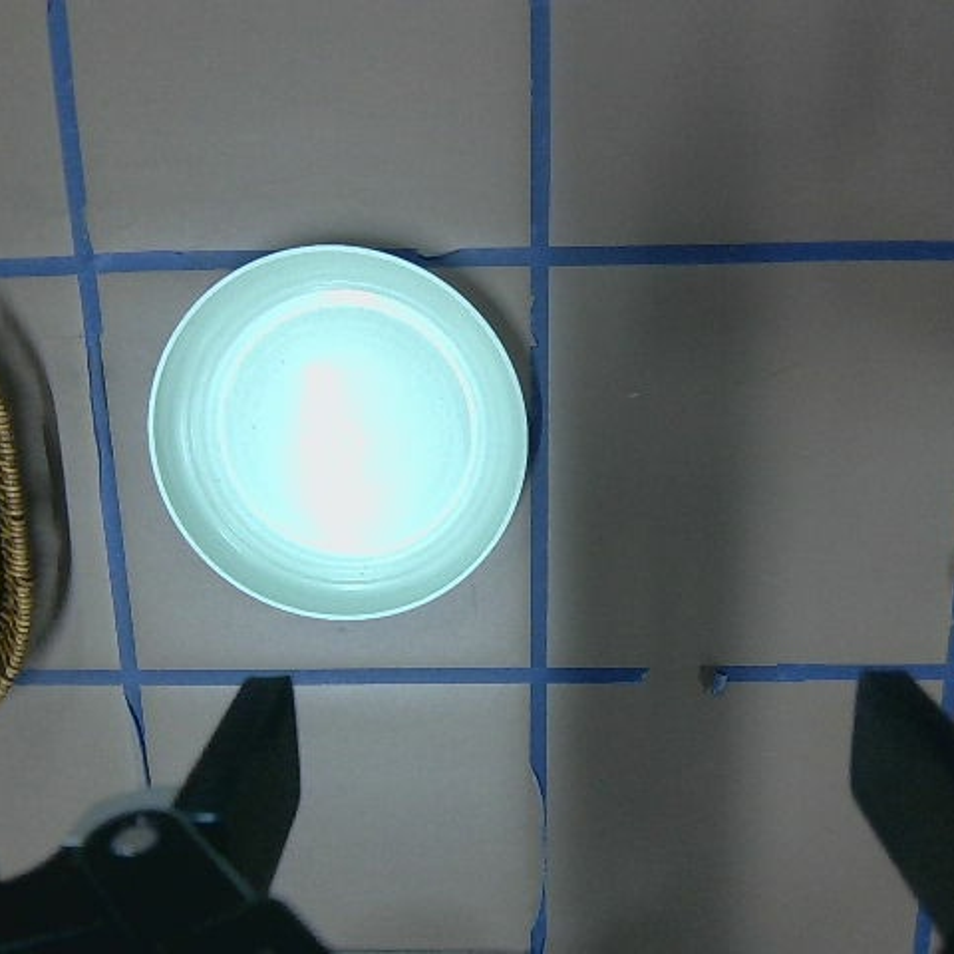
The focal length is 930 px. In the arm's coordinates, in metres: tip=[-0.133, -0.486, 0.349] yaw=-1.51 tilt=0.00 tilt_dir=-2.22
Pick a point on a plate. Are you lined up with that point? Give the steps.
Plate: pixel (338, 416)
Where the gripper would land: (541, 412)
Gap right in the picture ≈ -0.108 m
Gap up in the picture ≈ 0.001 m
Picture right, in the arm's axes = (cos(yaw), sin(yaw)) = (cos(-1.51), sin(-1.51)) = (0.061, -0.998)
Picture up, in the arm's axes = (-sin(yaw), cos(yaw)) = (0.998, 0.061)
Move = gap right × picture right + gap up × picture up = -0.108 × (0.061, -0.998) + 0.001 × (0.998, 0.061) = (-0.006, 0.108) m
New position = tip + move = (-0.133, -0.486) + (-0.006, 0.108) = (-0.139, -0.378) m
Length of the move = √((-0.006)² + 0.108²) = 0.108 m
Lined up (within 0.02 m)? 0.108 ≥ 0.02, so no
